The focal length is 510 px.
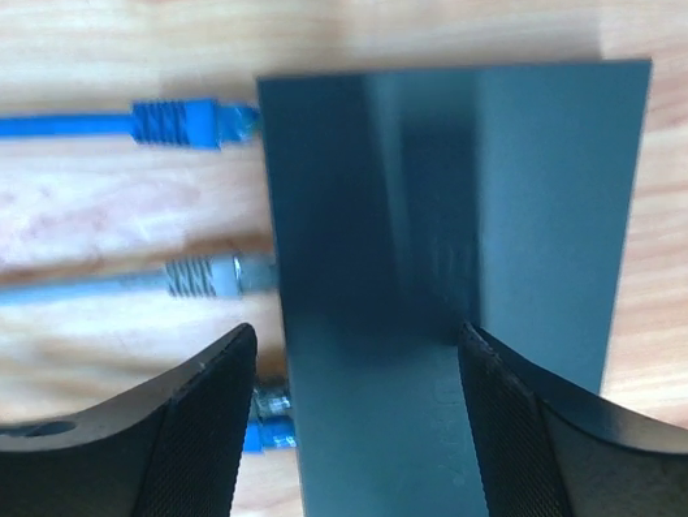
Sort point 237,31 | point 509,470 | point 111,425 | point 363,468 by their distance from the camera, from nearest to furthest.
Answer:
point 111,425, point 509,470, point 237,31, point 363,468

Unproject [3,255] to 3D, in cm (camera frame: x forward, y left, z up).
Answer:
(16.0, 10.7, 0.1)

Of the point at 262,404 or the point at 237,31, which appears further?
the point at 262,404

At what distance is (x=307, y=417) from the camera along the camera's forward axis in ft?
0.512

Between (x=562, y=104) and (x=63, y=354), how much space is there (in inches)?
6.85

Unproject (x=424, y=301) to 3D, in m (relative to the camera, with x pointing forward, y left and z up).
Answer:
(0.143, -0.023, -0.012)

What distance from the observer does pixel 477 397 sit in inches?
5.06

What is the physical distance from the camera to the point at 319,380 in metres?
0.151

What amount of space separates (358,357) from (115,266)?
0.273ft

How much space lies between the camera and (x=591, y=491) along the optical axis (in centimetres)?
6.5

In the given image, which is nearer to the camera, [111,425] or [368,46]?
[111,425]

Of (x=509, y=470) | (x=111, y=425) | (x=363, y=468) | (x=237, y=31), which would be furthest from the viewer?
(x=363, y=468)

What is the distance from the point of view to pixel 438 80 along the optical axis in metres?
0.122

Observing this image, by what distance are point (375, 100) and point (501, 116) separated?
0.032 m

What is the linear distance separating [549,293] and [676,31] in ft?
0.280

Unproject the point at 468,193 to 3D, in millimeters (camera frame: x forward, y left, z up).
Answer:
(133, -33, 17)

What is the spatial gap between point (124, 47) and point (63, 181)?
0.044 meters

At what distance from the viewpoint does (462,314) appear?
0.478ft

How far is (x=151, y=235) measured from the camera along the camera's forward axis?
0.160 m

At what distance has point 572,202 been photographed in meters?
0.135

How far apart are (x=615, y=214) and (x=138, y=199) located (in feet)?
0.457

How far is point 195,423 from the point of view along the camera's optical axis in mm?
97
